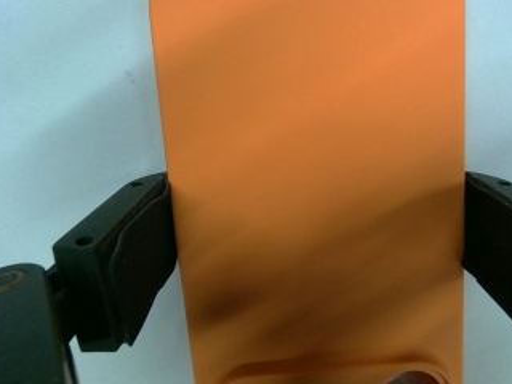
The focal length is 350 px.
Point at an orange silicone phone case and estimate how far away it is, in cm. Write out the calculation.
Pixel: (312, 87)
Edges: (173, 191), (463, 191)
Size in pixels = 463 − 173 = 290 px
Actual size ≈ 6.9 cm
Depth = focal length × actual size / size in pixels = 350 × 6.9 / 290 = 8.3 cm
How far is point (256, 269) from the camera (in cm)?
8.6
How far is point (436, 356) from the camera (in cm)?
9.0
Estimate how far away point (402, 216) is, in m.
0.084
